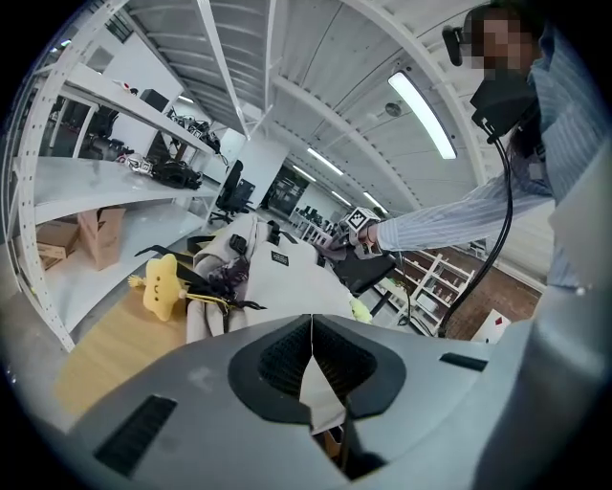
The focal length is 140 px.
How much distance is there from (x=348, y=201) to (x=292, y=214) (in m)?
2.008

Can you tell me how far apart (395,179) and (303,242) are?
11.581 feet

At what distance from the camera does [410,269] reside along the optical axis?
3.731m

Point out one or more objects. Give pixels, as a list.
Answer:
- yellow star plush [162, 284]

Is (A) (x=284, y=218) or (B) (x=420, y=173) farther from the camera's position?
(A) (x=284, y=218)

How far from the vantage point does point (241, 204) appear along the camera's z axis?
2.410m

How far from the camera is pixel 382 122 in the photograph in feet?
5.922

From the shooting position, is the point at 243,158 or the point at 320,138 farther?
the point at 243,158

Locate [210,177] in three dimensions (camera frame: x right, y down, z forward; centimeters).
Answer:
(-321.3, -219.3, 395.5)

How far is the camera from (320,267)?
41.6 centimetres

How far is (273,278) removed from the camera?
257 mm

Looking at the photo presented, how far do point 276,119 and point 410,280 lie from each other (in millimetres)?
6012

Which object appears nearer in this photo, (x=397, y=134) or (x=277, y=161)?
(x=397, y=134)

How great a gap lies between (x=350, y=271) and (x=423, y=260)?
4.057 metres

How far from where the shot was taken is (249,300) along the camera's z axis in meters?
0.197

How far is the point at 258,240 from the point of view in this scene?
337 mm

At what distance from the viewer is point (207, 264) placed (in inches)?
8.84

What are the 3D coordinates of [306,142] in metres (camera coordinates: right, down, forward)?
(-0.087, -3.162, 3.925)
